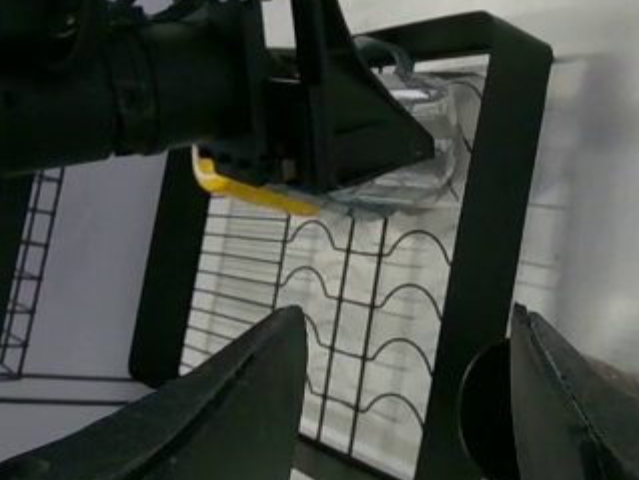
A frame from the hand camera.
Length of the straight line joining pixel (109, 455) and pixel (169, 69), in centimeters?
27.6 cm
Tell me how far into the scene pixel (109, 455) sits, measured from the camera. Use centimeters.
8.4 cm
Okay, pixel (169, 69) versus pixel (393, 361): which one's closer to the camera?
Pixel (169, 69)
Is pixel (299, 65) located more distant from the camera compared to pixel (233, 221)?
Nope
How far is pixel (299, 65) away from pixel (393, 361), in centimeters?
25.1 cm
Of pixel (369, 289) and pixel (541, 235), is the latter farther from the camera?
Nope
